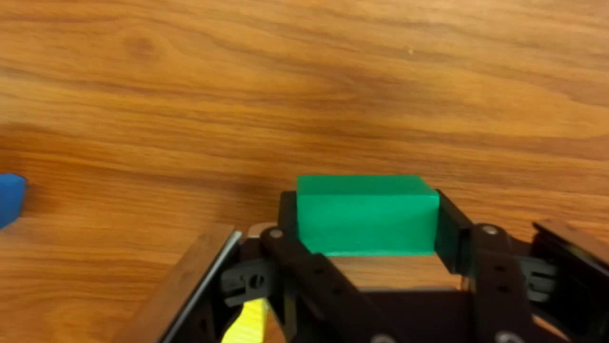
Input: As seen in the photo, which lies farther from the camera: the point at column 411, row 116 or the green block located at column 367, row 222?
Output: the point at column 411, row 116
Input: How much distance separates the camera from the point at column 88, row 283? (Unit: mm) No need to be exact.
Output: 227 millimetres
Input: From the camera, how far is the point at column 467, row 169? (Unit: mm) No need to be exact.
Output: 199 millimetres
Input: Is the gap between the camera and the point at column 310, row 304 smaller than 50 millimetres?
Output: no
